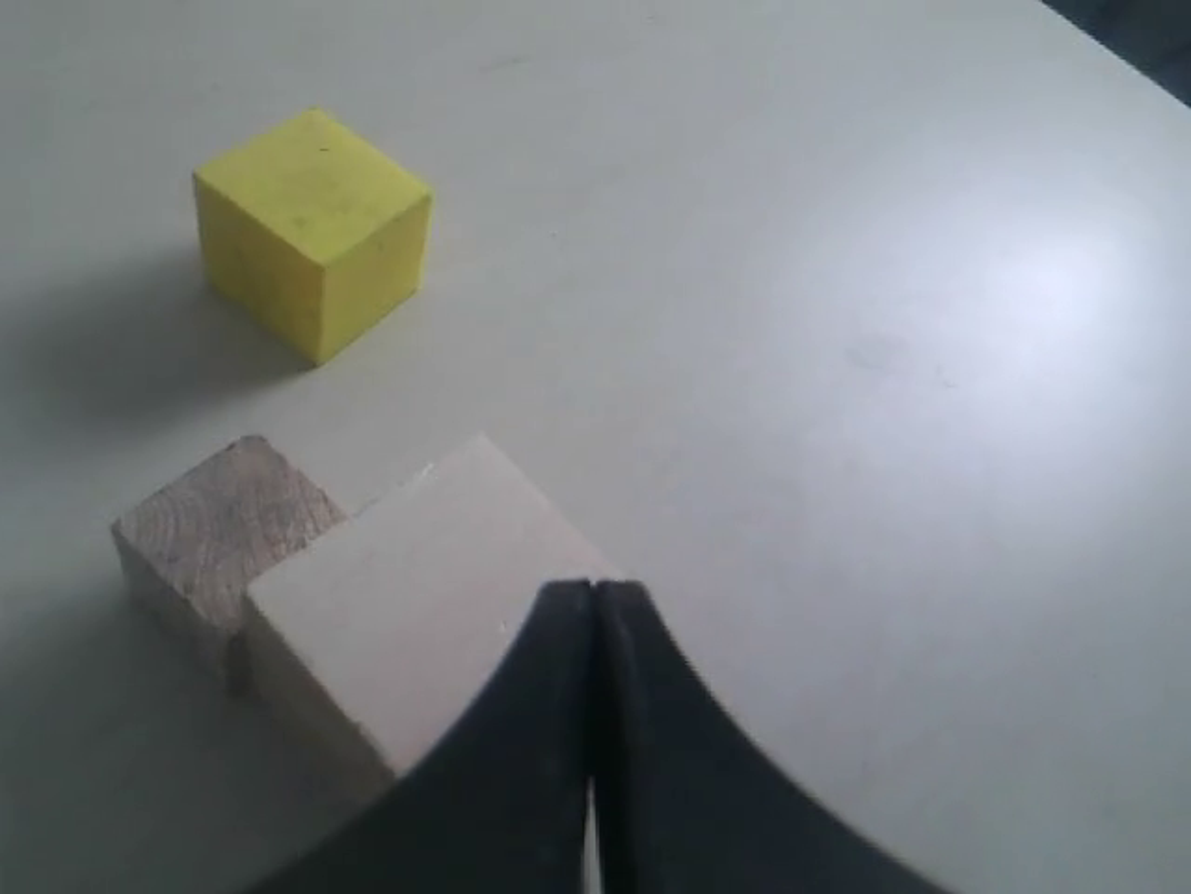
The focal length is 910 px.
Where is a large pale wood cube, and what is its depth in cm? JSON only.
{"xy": [414, 600], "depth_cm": 23.6}
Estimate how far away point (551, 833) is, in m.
0.065
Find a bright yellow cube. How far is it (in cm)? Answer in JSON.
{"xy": [313, 228], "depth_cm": 31.4}
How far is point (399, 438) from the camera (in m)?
0.349
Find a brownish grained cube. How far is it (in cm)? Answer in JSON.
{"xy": [220, 531], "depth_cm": 25.9}
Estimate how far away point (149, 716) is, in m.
0.275
